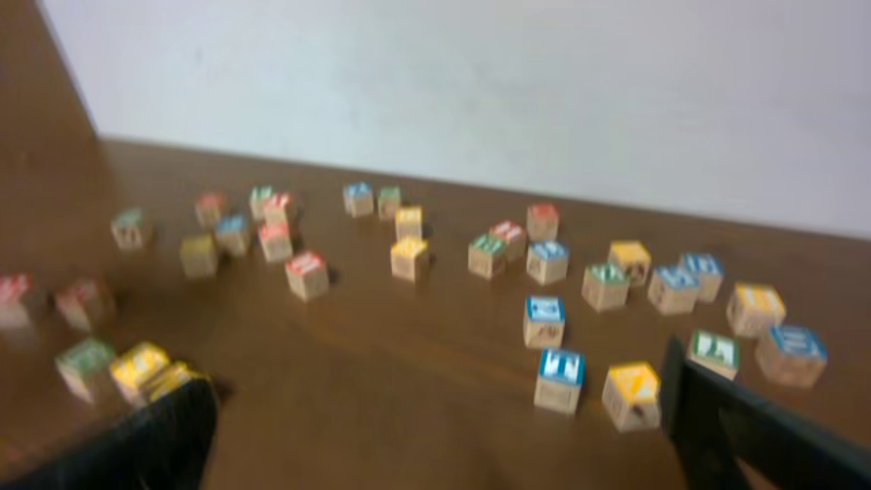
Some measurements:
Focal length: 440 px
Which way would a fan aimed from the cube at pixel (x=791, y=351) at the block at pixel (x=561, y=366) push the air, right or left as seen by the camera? Left
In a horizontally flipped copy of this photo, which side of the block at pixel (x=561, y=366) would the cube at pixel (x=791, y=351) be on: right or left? Left
